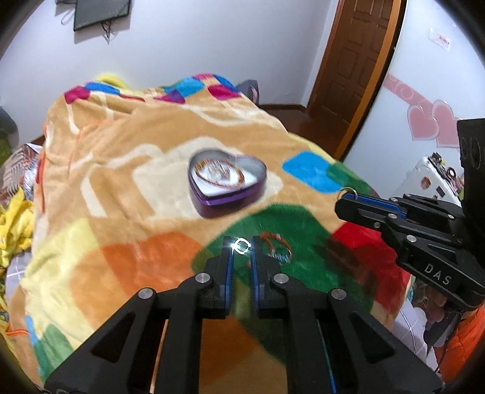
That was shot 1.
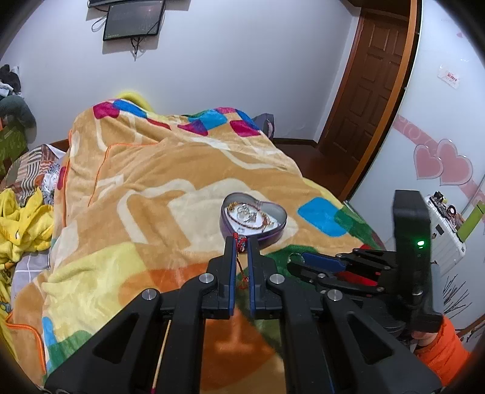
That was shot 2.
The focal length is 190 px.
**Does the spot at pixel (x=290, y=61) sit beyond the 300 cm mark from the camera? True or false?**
false

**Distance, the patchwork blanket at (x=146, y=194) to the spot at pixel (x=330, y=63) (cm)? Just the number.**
217.2

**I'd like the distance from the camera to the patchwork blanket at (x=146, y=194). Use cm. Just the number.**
28.4

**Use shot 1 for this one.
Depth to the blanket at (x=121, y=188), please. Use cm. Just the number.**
20.6

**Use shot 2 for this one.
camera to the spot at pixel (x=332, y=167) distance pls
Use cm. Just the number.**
190.7

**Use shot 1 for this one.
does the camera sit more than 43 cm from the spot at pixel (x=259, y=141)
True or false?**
false

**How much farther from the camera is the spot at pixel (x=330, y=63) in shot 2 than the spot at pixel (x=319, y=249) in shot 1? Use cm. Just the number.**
129.1

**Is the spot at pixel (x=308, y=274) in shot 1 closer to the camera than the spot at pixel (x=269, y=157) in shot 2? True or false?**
true

